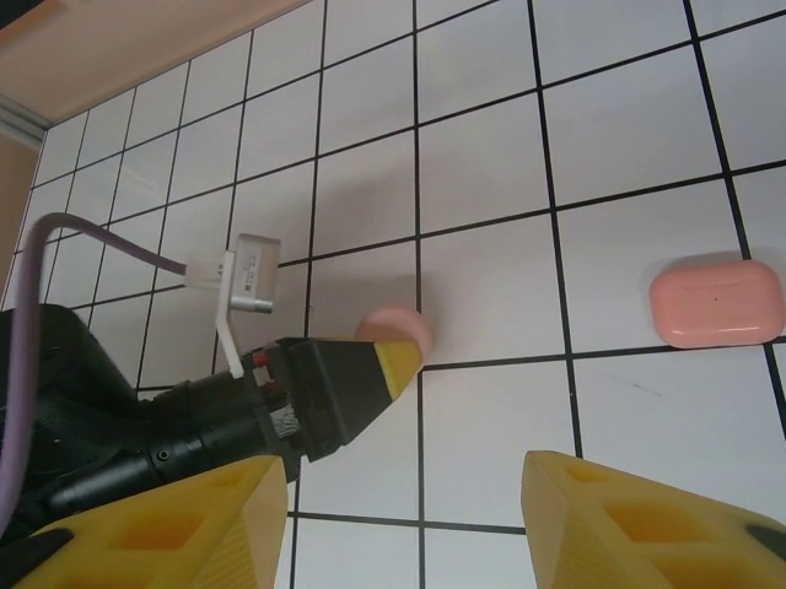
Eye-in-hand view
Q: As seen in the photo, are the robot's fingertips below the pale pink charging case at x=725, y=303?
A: Yes
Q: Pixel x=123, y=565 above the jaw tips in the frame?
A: No
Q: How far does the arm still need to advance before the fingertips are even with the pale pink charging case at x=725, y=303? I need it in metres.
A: Approximately 0.154 metres
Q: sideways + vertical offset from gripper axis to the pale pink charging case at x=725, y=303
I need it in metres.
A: Right: 0.169 metres, then down: 0.040 metres
